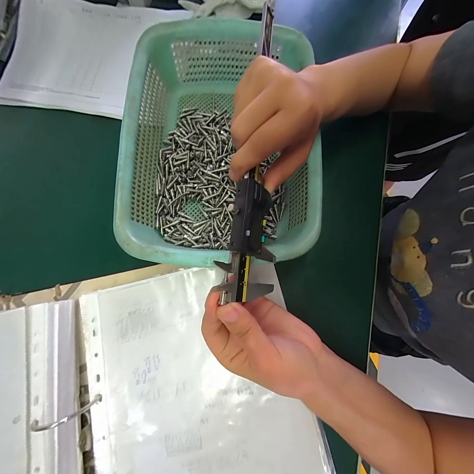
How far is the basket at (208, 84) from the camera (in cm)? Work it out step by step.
Opposite edges: (210, 17), (210, 268)
Actual span ≈ 31.4 cm
Span in the image = 268 - 17 = 251 px
Focal length ≈ 210 px
Distance = focal length × actual span / span in the image = 210 × 31.4 / 251 = 26.3 cm
